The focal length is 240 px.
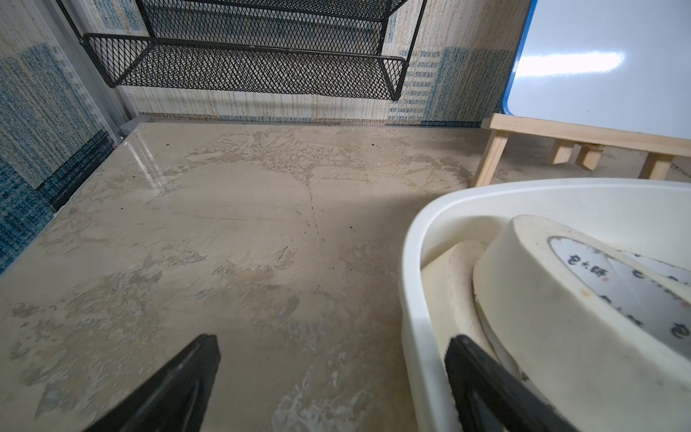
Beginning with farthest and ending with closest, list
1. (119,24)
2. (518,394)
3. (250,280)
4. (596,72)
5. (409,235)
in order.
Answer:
(119,24), (596,72), (250,280), (409,235), (518,394)

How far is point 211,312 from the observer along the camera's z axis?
0.188 m

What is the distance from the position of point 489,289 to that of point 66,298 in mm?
298

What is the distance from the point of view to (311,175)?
0.988 feet

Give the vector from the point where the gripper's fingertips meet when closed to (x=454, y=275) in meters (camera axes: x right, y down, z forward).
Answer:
(0.071, -0.014, 0.048)

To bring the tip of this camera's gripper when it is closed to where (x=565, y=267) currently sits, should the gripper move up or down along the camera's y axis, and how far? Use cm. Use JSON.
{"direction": "up", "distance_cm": 2.7}

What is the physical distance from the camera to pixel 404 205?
0.904ft

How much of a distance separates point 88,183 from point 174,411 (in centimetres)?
32.1

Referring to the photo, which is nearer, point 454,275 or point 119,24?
point 454,275

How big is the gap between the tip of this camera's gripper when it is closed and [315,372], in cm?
8.9

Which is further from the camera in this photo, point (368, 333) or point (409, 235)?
point (368, 333)

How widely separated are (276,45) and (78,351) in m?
0.369

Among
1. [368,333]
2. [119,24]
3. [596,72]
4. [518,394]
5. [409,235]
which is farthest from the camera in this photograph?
[119,24]

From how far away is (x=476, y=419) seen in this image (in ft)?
0.247

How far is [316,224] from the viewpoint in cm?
25.1

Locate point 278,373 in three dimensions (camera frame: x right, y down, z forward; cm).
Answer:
(-3.8, 10.4, 16.4)

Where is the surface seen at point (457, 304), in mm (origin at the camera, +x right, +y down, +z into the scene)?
(66, 48, 130)

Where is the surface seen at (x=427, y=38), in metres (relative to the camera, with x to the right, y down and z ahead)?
(0.136, -0.237, 0.356)

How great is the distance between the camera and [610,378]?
3.15 inches

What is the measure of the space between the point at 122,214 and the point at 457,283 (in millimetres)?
308

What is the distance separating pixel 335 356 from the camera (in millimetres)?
173

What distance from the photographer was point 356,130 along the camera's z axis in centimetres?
37.9

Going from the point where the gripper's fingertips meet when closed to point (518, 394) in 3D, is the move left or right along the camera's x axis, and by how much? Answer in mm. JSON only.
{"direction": "right", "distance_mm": 52}

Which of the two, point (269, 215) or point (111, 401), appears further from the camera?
point (269, 215)

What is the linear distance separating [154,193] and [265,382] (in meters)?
0.225

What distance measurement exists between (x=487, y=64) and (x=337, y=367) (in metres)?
0.454

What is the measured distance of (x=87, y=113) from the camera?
0.341 metres
